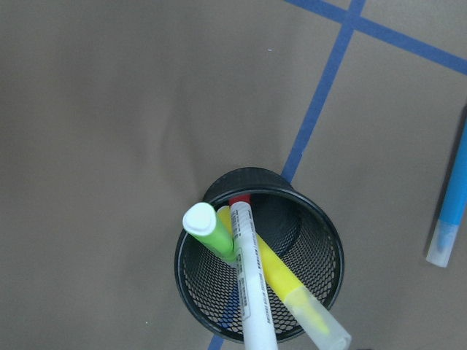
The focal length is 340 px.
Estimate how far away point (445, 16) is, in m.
0.250
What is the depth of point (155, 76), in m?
0.257
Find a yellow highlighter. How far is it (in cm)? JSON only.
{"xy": [317, 321], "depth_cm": 15.2}
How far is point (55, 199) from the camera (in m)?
0.271
